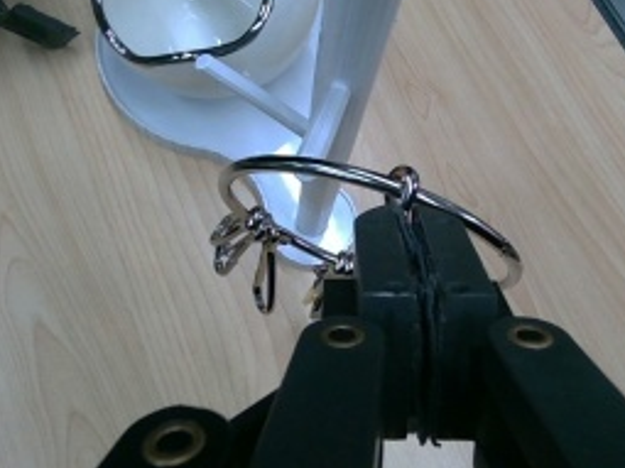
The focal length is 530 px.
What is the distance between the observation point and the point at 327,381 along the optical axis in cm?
6.4

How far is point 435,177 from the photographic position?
367 millimetres

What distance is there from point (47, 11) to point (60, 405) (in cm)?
26.7

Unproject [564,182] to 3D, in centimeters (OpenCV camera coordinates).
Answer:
(18.5, -3.8, 37.4)

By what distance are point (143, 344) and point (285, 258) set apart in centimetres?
9.7

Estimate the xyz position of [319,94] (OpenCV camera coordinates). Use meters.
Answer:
(0.003, -0.045, 0.172)

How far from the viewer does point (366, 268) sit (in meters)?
0.087

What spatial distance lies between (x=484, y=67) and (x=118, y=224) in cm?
28.4

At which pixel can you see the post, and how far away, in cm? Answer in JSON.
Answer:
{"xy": [359, 33], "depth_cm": 13.9}

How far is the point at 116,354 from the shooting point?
0.322m

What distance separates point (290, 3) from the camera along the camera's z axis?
291 millimetres

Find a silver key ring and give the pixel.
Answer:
(329, 167)

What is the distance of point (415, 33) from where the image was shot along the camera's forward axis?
39.8cm

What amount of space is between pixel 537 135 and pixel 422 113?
0.291ft

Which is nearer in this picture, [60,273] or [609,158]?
[60,273]

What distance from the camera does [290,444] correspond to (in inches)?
2.16

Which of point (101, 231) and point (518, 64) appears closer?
point (101, 231)

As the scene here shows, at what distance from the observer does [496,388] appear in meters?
0.068

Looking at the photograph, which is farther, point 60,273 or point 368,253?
point 60,273
